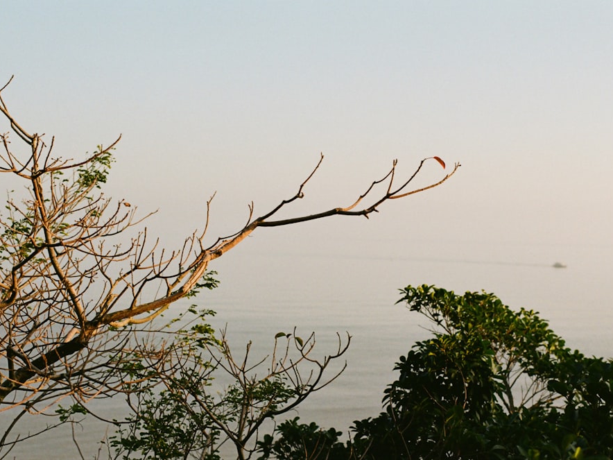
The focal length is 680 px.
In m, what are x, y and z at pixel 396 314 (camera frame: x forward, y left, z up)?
(27.87, -3.71, -3.47)

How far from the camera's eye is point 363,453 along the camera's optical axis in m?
3.74

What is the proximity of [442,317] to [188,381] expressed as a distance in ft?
7.98

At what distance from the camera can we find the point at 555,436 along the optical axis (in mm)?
2647

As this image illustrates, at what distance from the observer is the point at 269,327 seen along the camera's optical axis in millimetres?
22265

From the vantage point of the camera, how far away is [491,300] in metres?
6.05

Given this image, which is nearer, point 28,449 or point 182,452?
point 182,452

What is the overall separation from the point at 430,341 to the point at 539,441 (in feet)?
4.73

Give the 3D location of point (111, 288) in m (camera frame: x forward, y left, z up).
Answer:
(2.62, 0.75, -0.23)

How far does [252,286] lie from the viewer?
1406 inches

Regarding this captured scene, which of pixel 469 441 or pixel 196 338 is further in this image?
pixel 196 338

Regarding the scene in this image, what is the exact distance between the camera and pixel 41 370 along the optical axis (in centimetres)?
265

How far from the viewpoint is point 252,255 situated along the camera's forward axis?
73945 mm

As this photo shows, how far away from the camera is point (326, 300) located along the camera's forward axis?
30.3 m

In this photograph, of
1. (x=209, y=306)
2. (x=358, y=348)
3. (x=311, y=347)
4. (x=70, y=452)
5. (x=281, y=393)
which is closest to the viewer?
(x=311, y=347)

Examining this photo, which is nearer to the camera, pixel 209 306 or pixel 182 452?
pixel 182 452

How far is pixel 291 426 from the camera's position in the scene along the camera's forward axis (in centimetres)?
389

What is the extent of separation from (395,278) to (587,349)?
2275 centimetres

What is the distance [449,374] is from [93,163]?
11.3ft

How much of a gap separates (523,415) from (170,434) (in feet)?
11.8

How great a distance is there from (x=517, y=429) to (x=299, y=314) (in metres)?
22.8

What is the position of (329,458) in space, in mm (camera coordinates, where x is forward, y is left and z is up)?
(3788, -126, -1269)

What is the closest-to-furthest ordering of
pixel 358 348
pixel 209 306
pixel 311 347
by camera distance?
pixel 311 347 → pixel 358 348 → pixel 209 306
